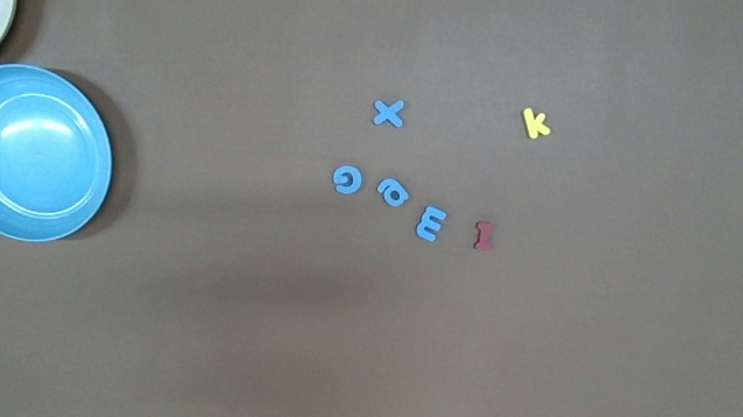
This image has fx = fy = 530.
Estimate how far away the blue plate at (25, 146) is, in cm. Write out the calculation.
Real size ≈ 19.7 cm
Opposite edges: (25, 66), (25, 240)
Size in pixels = 240 - 66 = 174 px
Depth = focal length · real size / size in pixels = 530 · 19.7 / 174 = 60.0 cm
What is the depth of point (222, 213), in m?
0.614
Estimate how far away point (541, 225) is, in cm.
59.7
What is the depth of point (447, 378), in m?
0.639
